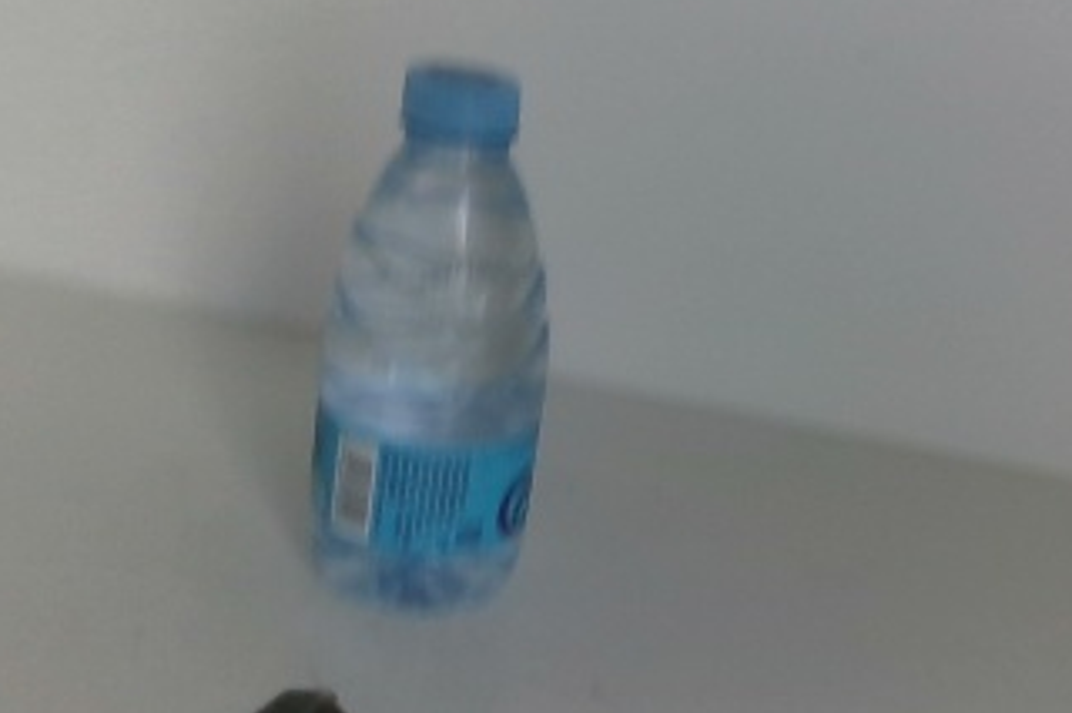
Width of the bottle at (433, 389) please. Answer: 6.5 cm
